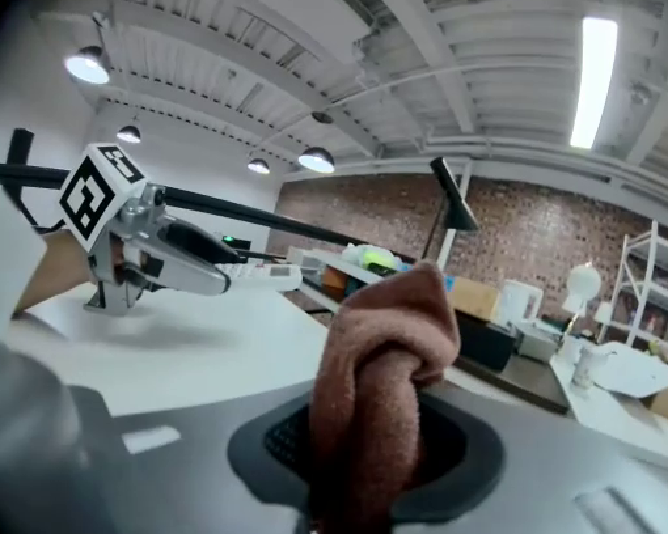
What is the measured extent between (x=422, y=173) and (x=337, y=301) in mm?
2982

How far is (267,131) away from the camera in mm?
3925

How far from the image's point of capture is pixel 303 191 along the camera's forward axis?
17.521 feet

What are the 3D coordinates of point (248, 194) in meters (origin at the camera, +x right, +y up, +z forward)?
(-2.565, 2.149, 5.667)

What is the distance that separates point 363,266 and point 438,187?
2.587 meters

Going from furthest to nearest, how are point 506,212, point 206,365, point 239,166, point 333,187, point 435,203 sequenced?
point 239,166 > point 333,187 > point 435,203 > point 506,212 > point 206,365

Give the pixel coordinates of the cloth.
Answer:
(377, 388)

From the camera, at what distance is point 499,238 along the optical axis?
6.062 ft

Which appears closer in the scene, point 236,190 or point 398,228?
point 398,228

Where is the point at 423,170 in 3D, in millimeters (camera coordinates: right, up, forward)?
(1348, 1539, 2748)

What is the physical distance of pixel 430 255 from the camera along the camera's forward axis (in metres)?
2.513

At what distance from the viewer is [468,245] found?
2133 mm

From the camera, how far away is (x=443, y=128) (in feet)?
7.303

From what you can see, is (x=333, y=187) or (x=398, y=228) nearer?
(x=398, y=228)

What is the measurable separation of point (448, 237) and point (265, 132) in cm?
425.9

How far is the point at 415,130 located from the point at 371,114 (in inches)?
32.68

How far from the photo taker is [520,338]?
0.413 metres

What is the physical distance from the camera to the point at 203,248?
0.747 ft
